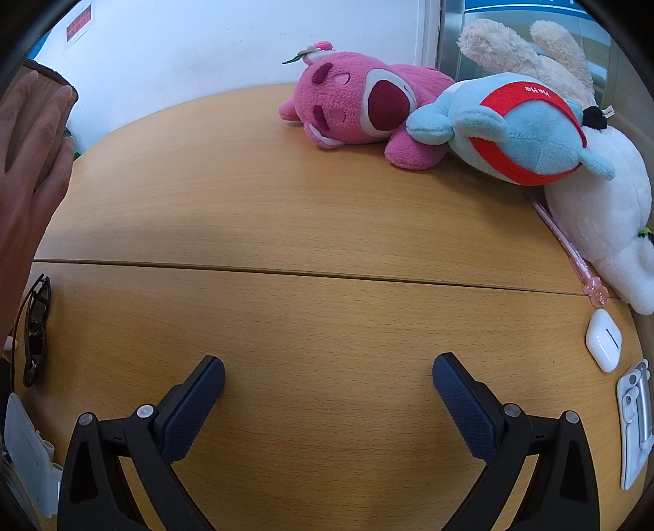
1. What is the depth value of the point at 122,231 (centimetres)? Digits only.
17.4
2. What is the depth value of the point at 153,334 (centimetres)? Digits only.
12.4
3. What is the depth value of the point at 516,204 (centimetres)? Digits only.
18.5
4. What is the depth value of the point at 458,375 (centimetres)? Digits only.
8.3
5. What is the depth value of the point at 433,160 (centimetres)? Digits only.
20.0
